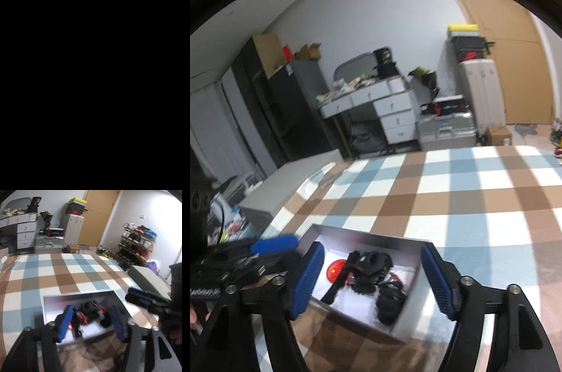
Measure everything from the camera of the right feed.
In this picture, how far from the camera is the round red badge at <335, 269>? 230 mm.
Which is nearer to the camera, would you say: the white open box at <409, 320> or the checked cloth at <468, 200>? The white open box.
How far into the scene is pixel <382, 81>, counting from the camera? 1381 mm.
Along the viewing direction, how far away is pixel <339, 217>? 357 mm.
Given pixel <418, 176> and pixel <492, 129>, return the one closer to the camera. Pixel <418, 176>.
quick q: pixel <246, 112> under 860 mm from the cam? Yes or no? No.
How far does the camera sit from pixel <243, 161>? 2615 mm.
